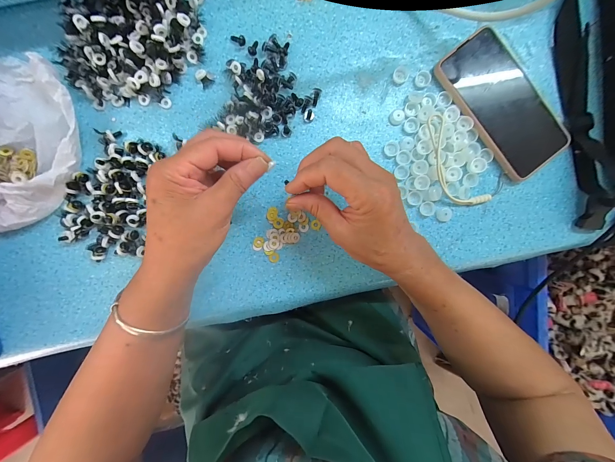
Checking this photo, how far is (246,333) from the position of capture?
398 millimetres

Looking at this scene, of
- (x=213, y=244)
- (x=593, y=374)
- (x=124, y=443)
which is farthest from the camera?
(x=593, y=374)

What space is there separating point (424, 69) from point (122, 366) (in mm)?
413

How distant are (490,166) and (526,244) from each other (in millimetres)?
103

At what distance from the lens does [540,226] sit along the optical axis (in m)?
0.322

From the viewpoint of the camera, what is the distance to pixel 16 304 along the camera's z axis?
299 mm

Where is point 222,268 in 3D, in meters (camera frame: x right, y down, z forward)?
(-0.097, 0.043, 0.309)

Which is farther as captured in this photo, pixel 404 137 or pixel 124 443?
pixel 404 137

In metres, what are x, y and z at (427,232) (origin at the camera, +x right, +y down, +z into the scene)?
(0.141, 0.001, 0.319)

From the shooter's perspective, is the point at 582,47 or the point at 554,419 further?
the point at 582,47

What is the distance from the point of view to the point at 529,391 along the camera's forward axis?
26.0 cm

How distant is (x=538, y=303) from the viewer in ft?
1.723

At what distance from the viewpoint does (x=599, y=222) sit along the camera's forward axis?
31.0 centimetres

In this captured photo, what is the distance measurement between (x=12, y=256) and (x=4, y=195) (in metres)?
0.075

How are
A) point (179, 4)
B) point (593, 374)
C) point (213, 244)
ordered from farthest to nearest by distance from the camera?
point (593, 374) → point (179, 4) → point (213, 244)

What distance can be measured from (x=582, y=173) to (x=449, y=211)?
0.520 feet

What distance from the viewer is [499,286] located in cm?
64.4

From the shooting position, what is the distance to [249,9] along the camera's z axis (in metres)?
0.300

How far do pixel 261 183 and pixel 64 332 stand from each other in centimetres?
27.3

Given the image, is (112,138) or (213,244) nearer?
(213,244)

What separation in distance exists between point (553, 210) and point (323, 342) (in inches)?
13.22

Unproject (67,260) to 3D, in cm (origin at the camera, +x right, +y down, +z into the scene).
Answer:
(-26.6, 3.3, 29.9)

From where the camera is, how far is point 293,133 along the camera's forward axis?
306mm
